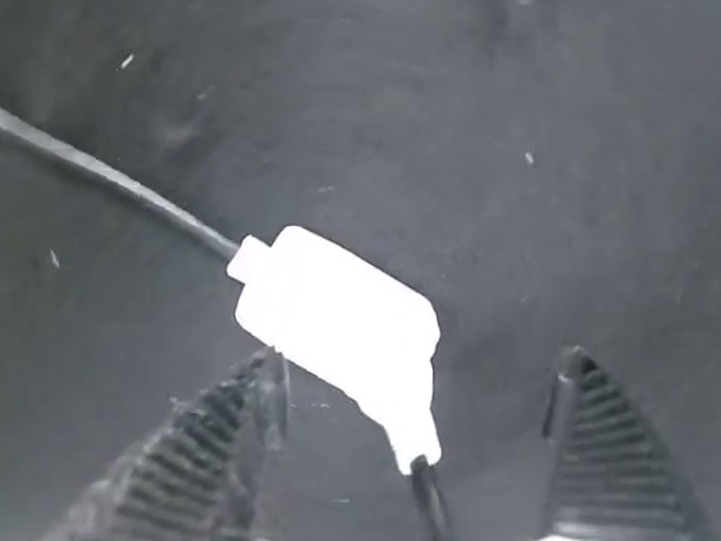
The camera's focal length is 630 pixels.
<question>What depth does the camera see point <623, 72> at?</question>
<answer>Roughly 0.163m</answer>
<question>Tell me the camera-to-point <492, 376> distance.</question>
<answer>Roughly 0.191m</answer>
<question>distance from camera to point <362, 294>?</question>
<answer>Roughly 0.176m</answer>
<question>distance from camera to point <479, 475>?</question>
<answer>Roughly 0.202m</answer>
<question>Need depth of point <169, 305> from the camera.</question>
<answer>Roughly 0.178m</answer>
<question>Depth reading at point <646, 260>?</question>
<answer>Roughly 0.181m</answer>
